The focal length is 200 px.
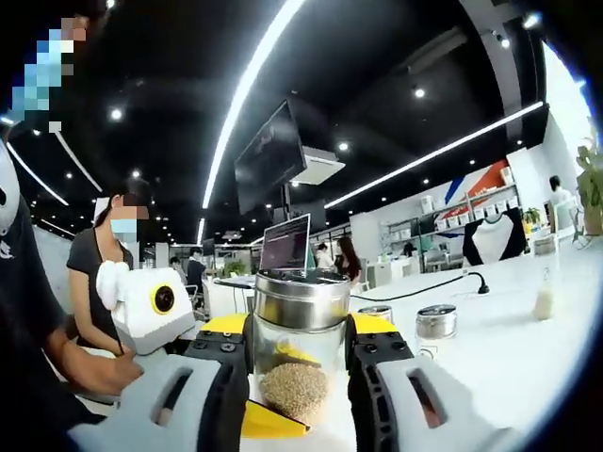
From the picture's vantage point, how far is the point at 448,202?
403.9cm

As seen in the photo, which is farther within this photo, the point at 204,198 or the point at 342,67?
the point at 204,198

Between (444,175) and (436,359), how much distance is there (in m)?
5.604

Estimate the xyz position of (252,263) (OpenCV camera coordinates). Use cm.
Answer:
(-142.3, 113.9, 583.8)

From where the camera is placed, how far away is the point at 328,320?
8.8 centimetres

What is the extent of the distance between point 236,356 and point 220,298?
1932 mm

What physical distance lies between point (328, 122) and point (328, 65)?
1.077 m

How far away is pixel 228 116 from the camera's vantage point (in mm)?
1901

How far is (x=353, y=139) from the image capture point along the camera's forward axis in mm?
3227

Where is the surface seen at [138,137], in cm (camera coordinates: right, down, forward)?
(-271.0, -148.3, 230.9)

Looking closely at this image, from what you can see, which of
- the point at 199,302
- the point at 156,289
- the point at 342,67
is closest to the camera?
the point at 156,289

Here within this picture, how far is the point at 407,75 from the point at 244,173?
2.508m

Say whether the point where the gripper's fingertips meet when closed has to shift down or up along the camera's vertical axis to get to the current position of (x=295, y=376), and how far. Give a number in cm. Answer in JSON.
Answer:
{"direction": "down", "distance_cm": 2.2}

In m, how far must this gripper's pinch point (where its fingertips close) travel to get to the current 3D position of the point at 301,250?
0.655

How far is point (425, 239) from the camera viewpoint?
331.9 cm

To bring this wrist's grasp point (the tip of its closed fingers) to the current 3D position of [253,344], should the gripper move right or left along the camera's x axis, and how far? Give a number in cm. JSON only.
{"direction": "left", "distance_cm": 3.6}

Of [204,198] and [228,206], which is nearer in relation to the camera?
[204,198]

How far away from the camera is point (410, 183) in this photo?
4813mm

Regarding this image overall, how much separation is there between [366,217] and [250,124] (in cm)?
436.2

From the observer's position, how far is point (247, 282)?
62.9 cm

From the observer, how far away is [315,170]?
3.382 meters

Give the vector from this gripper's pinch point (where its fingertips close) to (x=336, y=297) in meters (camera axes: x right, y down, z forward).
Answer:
(0.007, -0.020, -0.036)

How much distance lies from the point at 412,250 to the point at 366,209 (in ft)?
7.049

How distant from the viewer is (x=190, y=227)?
19.619 ft

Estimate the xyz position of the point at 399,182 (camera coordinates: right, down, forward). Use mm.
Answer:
(2729, -1175, 4833)

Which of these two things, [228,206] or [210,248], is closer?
[210,248]

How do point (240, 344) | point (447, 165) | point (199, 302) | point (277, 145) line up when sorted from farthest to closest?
point (447, 165), point (199, 302), point (277, 145), point (240, 344)
